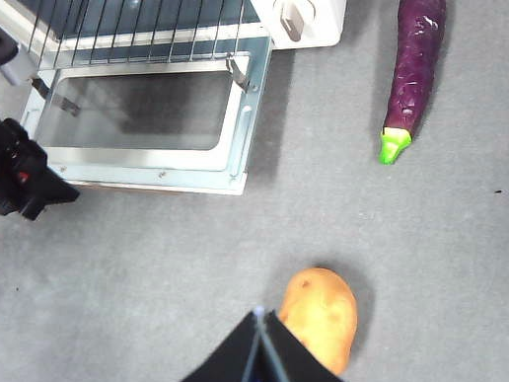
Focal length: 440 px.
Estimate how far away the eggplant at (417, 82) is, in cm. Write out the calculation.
Real size ≈ 3.7 cm
Edge pixels: (392, 79), (433, 84)
Size in pixels = √((433 − 392)² + (84 − 79)²) = 41 px
Distance from the camera = focal length × real size ÷ size in pixels = 440 × 3.7 ÷ 41 = 39.7 cm
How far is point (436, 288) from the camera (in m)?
0.376
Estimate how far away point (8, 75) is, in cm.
34.0
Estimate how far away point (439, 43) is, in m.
0.399
